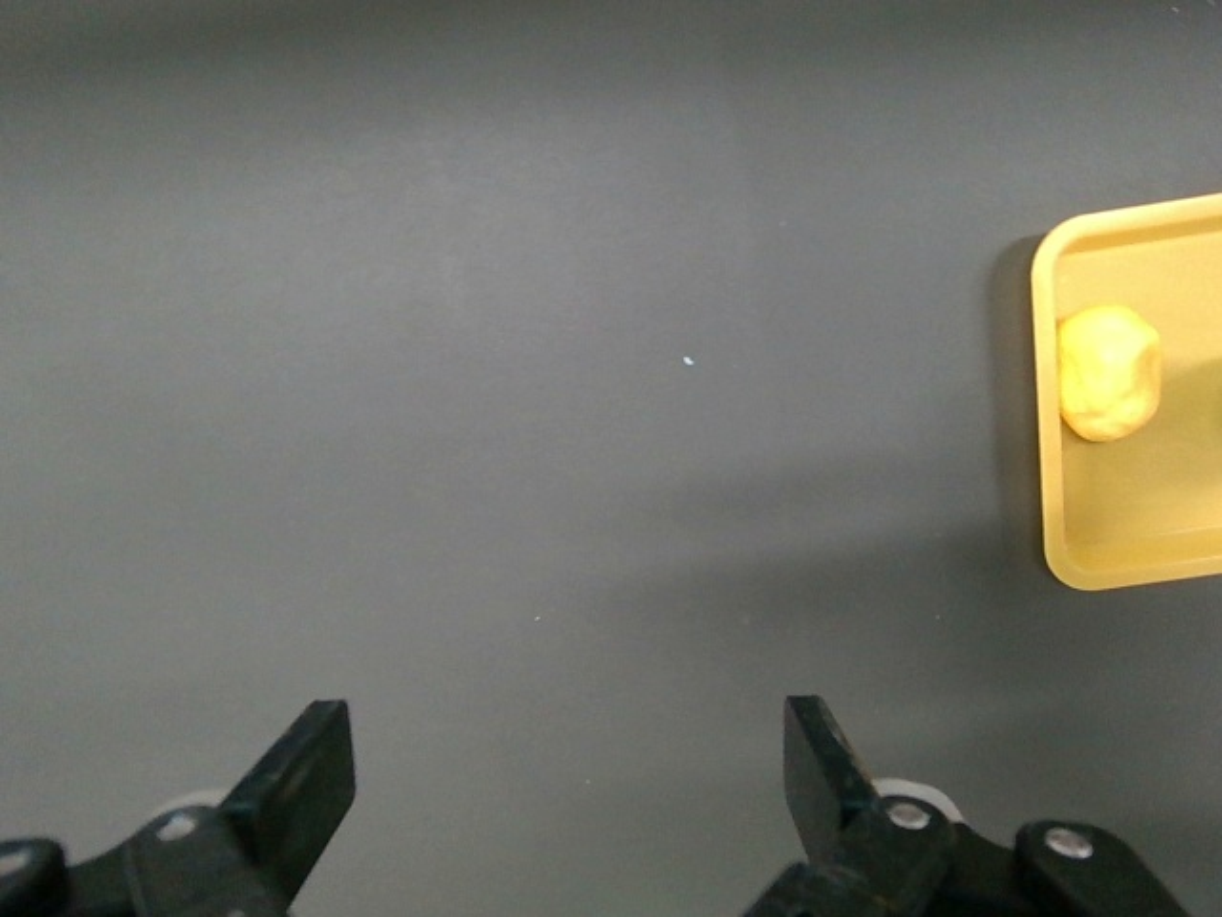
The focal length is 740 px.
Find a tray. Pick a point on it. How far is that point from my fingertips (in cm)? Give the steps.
Where the fingertips would meet: at (570, 746), depth ≈ 16.4 cm
Tray: at (1135, 501), depth ≈ 54.7 cm
Forward = object depth − fingertip depth = 54.7 − 16.4 = 38.3 cm
Right of the fingertips ≈ 39.7 cm
Down from the fingertips ≈ -3.6 cm
Distance = √(forward² + right² + down²) = √(38.3² + 39.7² + (-3.6)²) = 55.3 cm
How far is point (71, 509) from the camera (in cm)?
56.1
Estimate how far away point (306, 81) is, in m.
0.504
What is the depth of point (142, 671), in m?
0.585
